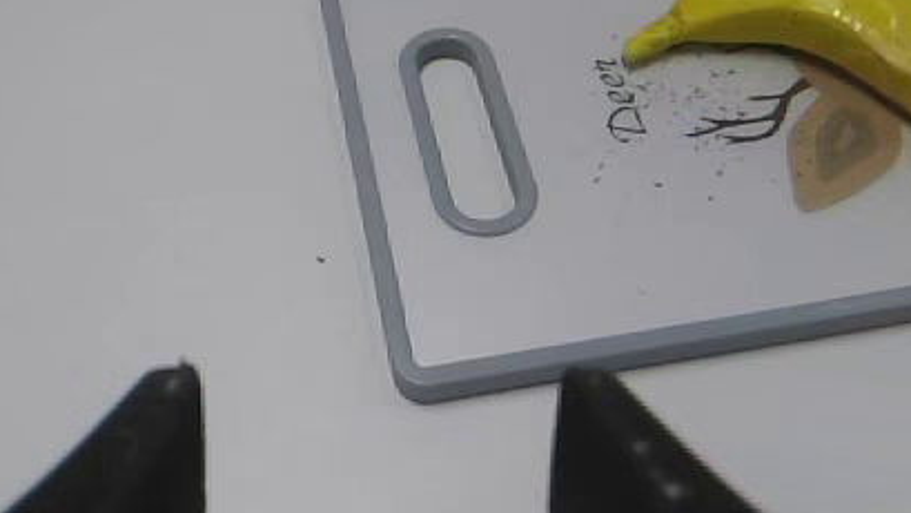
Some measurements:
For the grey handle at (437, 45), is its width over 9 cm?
No.

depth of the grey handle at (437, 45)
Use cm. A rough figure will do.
48

